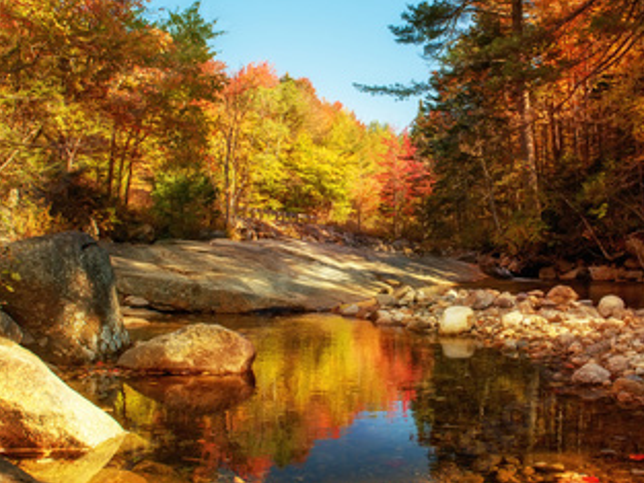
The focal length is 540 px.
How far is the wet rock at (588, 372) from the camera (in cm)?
494.9
